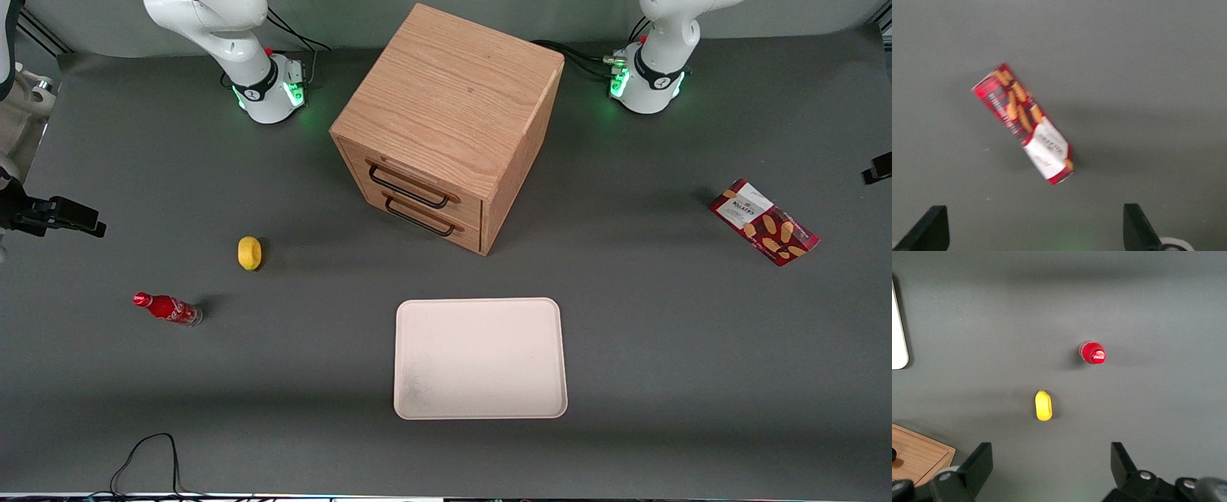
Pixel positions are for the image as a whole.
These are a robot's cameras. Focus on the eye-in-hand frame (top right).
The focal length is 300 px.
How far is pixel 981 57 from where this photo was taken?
542 millimetres

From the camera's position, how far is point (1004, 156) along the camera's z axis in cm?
61.1

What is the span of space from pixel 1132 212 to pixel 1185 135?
499mm

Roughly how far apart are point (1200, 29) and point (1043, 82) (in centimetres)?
29.2

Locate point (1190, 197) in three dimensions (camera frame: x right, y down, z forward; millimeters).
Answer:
(273, 149, 637)

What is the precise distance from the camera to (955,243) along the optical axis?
0.685 meters

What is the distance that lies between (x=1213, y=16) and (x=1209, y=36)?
1.34 inches

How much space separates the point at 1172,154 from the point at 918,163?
0.514m

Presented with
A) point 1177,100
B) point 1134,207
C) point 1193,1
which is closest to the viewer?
point 1134,207

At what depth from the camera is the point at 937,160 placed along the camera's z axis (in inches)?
24.19

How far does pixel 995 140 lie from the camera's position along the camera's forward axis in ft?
1.962

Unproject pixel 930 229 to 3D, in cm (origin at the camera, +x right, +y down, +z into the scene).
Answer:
(-5.5, 4.4, 12.9)

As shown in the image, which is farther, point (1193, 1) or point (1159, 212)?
point (1159, 212)

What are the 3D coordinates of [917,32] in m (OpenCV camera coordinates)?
(-0.256, -0.168, 0.527)

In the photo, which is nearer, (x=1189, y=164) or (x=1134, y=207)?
(x=1134, y=207)

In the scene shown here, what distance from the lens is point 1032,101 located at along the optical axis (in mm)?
559

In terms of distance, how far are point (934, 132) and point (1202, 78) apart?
0.522 m

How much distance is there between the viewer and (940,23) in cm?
52.2

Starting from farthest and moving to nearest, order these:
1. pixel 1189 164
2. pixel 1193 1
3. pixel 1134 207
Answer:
pixel 1189 164, pixel 1193 1, pixel 1134 207

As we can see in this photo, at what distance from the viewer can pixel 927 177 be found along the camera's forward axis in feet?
2.058

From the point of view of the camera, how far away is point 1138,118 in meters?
0.578

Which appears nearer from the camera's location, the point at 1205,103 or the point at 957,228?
the point at 1205,103

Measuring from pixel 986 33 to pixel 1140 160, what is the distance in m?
0.384
